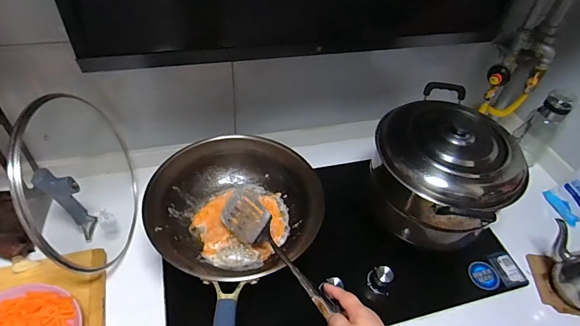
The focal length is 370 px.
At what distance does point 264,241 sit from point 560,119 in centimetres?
85.7

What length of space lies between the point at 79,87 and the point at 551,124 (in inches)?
46.97

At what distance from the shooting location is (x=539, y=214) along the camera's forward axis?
101.3 cm

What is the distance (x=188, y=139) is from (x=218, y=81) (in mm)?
185

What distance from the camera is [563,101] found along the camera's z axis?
0.961 m

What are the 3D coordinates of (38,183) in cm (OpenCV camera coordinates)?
(-45.5, 3.7, 68.5)

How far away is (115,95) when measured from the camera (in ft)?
3.033

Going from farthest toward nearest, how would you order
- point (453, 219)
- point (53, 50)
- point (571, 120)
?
1. point (571, 120)
2. point (53, 50)
3. point (453, 219)

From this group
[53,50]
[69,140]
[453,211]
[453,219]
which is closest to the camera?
[453,211]

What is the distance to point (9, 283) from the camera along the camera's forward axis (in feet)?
2.318

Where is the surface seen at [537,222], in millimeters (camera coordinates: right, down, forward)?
(676, 162, 1009)

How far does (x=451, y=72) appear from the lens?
115.3cm

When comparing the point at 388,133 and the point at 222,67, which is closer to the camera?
the point at 388,133

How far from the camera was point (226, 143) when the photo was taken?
81.1 centimetres

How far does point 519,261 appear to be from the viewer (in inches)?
35.50

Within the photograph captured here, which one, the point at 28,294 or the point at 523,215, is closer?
the point at 28,294

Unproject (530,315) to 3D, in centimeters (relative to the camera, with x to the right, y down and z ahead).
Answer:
(55.1, 34.9, 84.8)

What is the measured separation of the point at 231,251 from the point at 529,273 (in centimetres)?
66.3

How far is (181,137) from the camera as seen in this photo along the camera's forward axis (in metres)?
1.049

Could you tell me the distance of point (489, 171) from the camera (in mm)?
705

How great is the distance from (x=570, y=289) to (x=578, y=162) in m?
0.425

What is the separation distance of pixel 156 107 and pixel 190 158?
284 millimetres

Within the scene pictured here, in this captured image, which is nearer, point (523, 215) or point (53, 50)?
point (53, 50)
